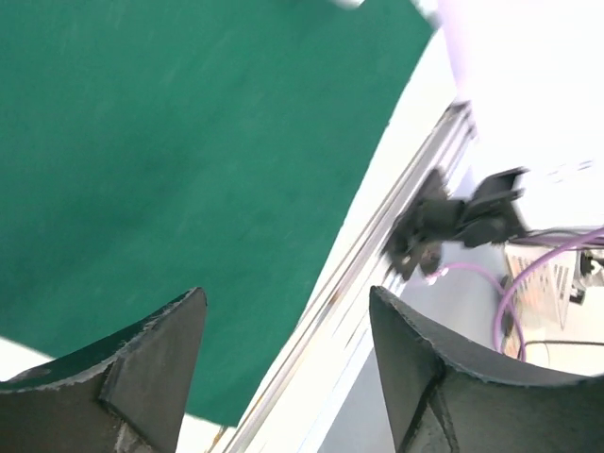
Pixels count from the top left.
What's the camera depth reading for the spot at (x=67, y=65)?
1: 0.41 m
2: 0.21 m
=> 2
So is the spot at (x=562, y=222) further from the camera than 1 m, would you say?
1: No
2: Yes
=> 1
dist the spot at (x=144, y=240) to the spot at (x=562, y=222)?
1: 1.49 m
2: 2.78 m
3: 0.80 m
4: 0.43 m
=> 4
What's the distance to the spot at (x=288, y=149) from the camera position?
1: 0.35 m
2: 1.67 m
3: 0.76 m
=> 1
